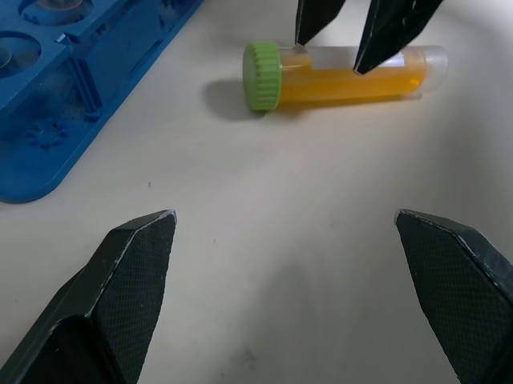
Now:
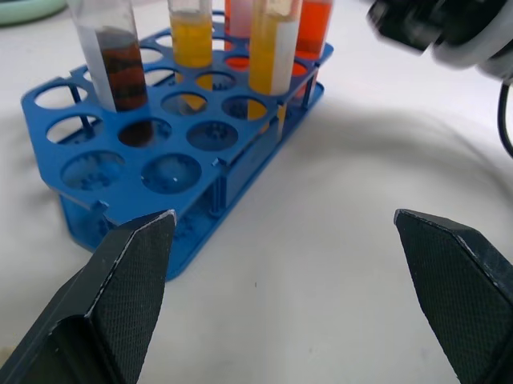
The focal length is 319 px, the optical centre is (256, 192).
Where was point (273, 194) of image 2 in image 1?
[165, 85]
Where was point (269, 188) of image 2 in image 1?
[160, 79]
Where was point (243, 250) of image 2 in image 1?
[131, 150]
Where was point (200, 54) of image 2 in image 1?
out of view
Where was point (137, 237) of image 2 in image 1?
on the gripper
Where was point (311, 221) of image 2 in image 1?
[212, 108]
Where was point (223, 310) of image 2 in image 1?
[110, 219]
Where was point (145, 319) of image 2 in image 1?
on the gripper
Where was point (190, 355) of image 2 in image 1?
[72, 273]
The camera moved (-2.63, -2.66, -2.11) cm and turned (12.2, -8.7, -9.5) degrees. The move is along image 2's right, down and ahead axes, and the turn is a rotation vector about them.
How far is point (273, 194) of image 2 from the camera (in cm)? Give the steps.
Match in image 1: (165, 85)
Lens distortion: small
Corrected for the turn = (165, 85) rotated by (-12.2, 8.7, 9.5) degrees = (231, 150)
Parallax in y = 150 - 194 = -44 px
Pixels from centre = 150 - 192 = -42 px
Depth = (focal length × move down - pixels from centre × move ahead) / parallax = (319 × (-2.66) - (-42) × (-2.11)) / (-44) = (-848.54 - 88.62) / (-44) = -937.16 / (-44) = 21.3 cm
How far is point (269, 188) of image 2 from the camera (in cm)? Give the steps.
Match in image 1: (160, 79)
Lens distortion: small
Corrected for the turn = (160, 79) rotated by (-12.2, 8.7, 9.5) degrees = (227, 144)
Parallax in y = 144 - 188 = -44 px
Pixels from centre = 144 - 192 = -48 px
Depth = (focal length × move down - pixels from centre × move ahead) / parallax = (319 × (-2.66) - (-48) × (-2.11)) / (-44) = (-848.54 - 101.28) / (-44) = -949.82 / (-44) = 21.6 cm
